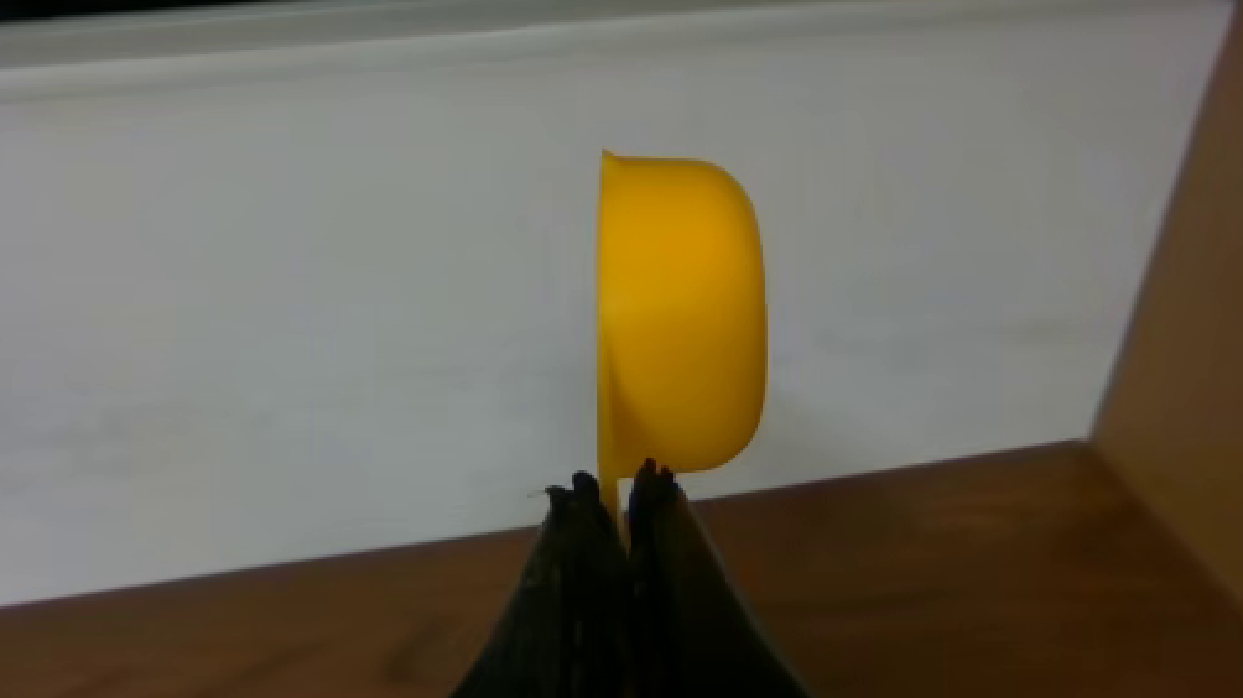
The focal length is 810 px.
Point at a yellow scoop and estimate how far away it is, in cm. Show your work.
Location: (682, 283)
Edges: (597, 336), (763, 336)
Size in the image = 763 - 597 = 166 px
True size ~ 2.2 cm
Distance = focal length * true size / size in the image = 810 * 2.2 / 166 = 10.7 cm
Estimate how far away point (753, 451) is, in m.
0.600
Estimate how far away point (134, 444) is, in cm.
49.6
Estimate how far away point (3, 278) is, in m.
0.426
